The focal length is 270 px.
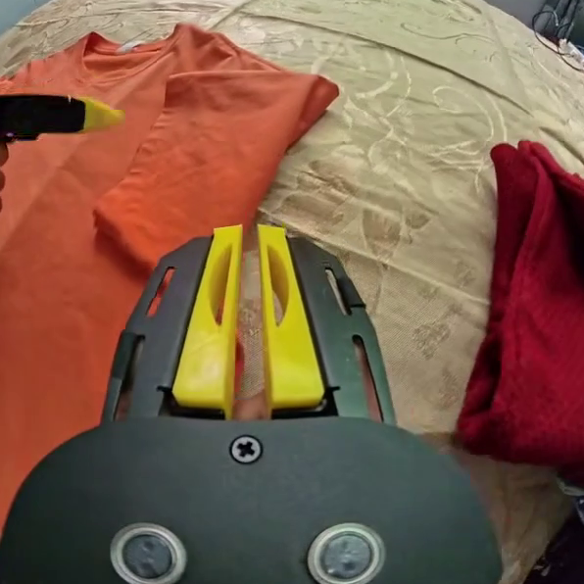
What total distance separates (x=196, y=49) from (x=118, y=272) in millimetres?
354

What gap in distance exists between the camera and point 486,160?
296 millimetres

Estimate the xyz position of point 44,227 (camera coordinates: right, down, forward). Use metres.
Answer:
(-0.286, -0.062, 0.225)

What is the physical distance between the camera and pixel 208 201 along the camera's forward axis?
0.250m

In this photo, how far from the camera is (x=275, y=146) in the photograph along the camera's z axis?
268 mm

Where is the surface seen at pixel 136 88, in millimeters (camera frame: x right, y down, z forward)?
(-222, -290, 278)

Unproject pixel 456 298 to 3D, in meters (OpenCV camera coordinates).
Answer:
(0.164, 0.012, 0.251)

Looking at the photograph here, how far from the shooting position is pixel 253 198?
25.3 centimetres

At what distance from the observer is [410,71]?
0.328 metres

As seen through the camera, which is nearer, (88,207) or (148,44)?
(88,207)

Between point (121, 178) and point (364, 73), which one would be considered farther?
point (364, 73)

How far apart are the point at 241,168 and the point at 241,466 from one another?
0.892 feet

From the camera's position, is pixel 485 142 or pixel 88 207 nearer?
pixel 88 207

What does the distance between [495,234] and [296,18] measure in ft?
1.672

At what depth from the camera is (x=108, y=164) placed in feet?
0.821

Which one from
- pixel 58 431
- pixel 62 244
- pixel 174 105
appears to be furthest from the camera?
pixel 174 105

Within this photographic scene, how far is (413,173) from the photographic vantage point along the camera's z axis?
0.914 ft

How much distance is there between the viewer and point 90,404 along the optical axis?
200 mm

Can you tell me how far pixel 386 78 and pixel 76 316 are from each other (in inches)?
20.04

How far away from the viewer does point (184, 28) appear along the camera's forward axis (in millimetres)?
275

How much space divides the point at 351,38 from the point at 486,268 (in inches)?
17.06

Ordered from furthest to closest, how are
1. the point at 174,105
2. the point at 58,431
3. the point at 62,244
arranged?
the point at 174,105 → the point at 62,244 → the point at 58,431

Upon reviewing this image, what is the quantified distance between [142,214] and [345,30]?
0.486 meters
